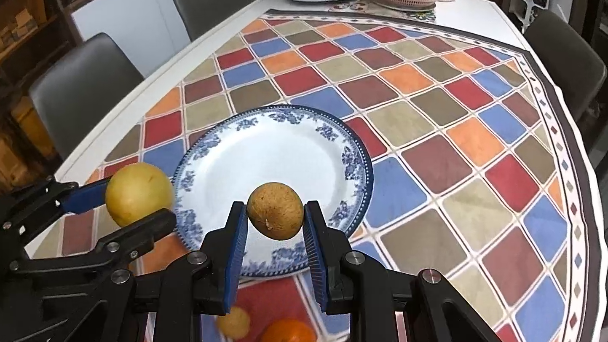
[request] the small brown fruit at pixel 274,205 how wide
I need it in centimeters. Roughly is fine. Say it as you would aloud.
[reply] three centimetres
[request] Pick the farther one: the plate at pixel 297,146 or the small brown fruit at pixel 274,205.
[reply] the plate
